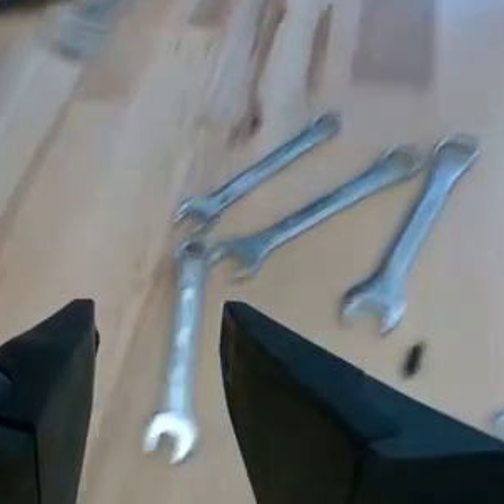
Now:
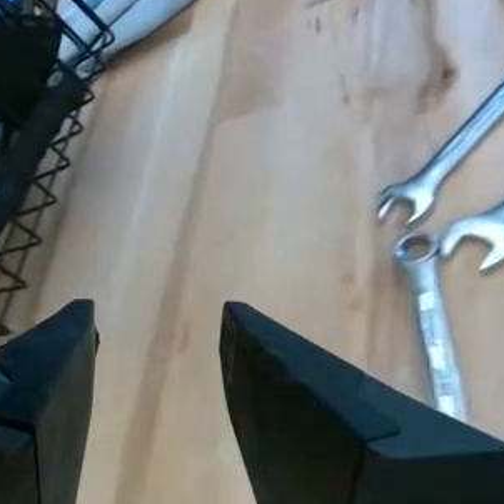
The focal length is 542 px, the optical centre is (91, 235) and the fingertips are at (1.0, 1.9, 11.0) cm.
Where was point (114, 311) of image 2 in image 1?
out of view
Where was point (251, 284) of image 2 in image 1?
[63, 252]
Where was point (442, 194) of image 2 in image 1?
[223, 216]
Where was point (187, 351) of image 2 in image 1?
out of view
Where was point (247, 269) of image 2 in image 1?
[65, 238]
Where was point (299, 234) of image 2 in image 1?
[113, 219]
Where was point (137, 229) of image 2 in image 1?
out of view
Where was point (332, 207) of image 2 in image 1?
[144, 205]
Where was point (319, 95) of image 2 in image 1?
[162, 106]
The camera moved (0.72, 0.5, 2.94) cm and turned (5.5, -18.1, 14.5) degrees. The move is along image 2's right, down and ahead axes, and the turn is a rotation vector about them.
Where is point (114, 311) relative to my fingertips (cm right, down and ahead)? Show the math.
Match in image 1: out of view, so can't triangulate
Depth ≈ 32.0 cm
Right of the camera = (x − centre x) × depth / focal length = (114 − 91) × 32.0 / 542 = 1.4 cm
Down from the camera = (y − centre y) × depth / focal length = (311 − 235) × 32.0 / 542 = 4.5 cm
From the fingertips = (right, down, depth) − fingertips = (1.4, 4.5, 32.0) − (1.0, 1.9, 11.0) = (0.4, 2.6, 21.0) cm
Between the fingers? no
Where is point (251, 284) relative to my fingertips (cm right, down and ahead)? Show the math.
Match in image 1: (63, 252)
Lens distortion: small
Corrected for the turn = (63, 252) rotated by (-5.5, 18.1, -14.5) degrees = (249, 290)
Shift in y = 290 − 284 = 6 px, too small to triangulate
Depth ≈ 27.0 cm
Right of the camera = (x − centre x) × depth / focal length = (251 − 91) × 27.0 / 542 = 8.0 cm
Down from the camera = (y − centre y) × depth / focal length = (284 − 235) × 27.0 / 542 = 2.4 cm
From the fingertips = (right, down, depth) − fingertips = (8.0, 2.4, 27.0) − (1.0, 1.9, 11.0) = (7.0, 0.5, 16.0) cm
Between the fingers? no
